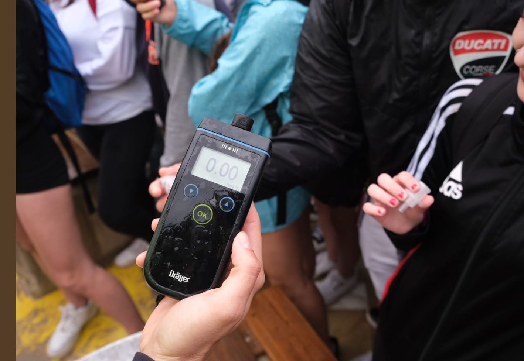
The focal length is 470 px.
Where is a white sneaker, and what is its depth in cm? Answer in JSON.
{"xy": [69, 328], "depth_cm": 130.7}
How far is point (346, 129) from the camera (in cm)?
85.3
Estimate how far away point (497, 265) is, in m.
0.602
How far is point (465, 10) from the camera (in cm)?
70.0
